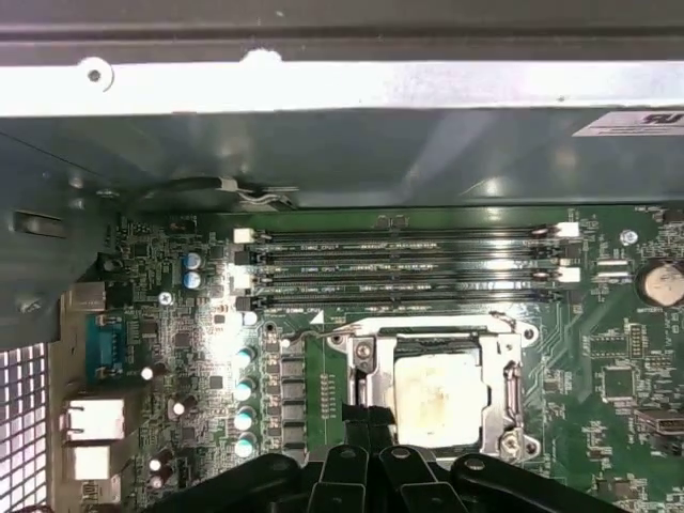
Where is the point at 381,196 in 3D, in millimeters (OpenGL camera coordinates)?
(17, 28, -180)

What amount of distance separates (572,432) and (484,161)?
0.518 ft

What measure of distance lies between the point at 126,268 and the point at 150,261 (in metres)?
0.012

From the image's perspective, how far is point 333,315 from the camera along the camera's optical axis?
209 millimetres

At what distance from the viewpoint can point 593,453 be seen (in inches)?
8.24

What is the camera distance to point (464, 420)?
20.1 cm

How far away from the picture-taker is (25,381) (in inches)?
6.21

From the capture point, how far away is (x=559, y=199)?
0.191m

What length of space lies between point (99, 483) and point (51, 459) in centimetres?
2.9

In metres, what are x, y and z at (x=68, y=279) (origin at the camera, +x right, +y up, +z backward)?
(-0.097, -0.006, -0.151)

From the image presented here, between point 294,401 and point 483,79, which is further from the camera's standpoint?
point 294,401

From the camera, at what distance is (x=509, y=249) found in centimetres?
20.8

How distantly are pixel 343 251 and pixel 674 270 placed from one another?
163 millimetres

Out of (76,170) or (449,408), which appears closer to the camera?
(76,170)

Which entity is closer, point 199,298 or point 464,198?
point 464,198

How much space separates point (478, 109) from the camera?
0.061m

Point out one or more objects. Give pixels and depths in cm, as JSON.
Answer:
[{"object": "cpu", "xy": [438, 397], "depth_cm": 20.1}]

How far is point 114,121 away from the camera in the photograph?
0.061 meters
